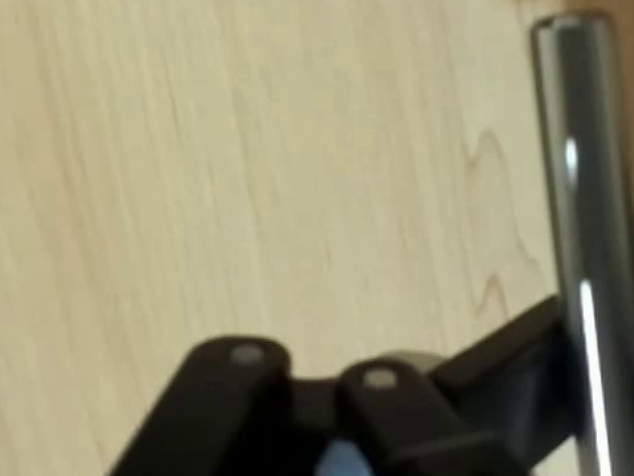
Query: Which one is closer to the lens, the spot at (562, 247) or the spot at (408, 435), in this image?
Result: The spot at (408, 435) is closest.
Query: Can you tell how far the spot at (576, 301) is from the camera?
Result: About 13.6 centimeters.
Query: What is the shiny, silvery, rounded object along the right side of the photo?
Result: It is a metal bar that looks like a handle.
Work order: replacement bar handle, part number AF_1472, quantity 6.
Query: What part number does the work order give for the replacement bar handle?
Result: AF_1472
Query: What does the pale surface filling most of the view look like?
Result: It looks like light wood with a visible grain.
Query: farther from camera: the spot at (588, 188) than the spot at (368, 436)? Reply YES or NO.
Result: YES.
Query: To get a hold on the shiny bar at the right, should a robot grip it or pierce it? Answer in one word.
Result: Grip
